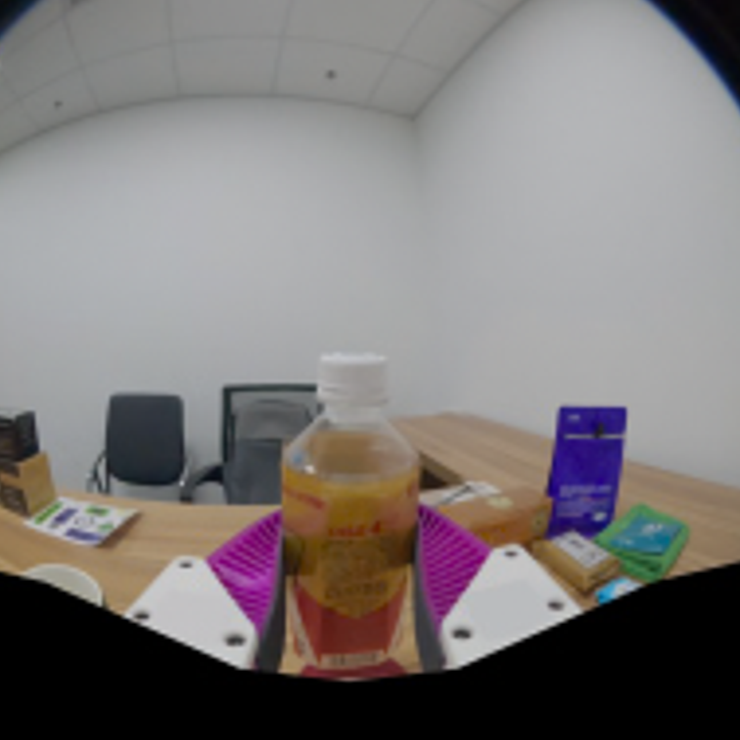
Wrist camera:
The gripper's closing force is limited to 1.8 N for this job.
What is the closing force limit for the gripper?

1.8 N

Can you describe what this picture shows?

A gripper with magenta ribbed fingers holds a bottle in front of wood-topped desks with packets and boxes on them, with office chairs and plain walls behind.

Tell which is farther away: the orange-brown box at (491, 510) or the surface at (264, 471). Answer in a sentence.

Of the orange-brown box at (491, 510) and the surface at (264, 471), the more remote from the camera is the surface at (264, 471).

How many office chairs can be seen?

There are two office chairs.

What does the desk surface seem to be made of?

Wood or wood-look laminate

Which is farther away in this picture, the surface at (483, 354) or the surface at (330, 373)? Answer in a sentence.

Of the surface at (483, 354) and the surface at (330, 373), the more distant from the viewpoint is the surface at (483, 354).

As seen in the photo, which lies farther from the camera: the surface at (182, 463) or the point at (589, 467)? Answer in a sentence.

Measured from the camera, the farther of the surface at (182, 463) and the point at (589, 467) is the surface at (182, 463).

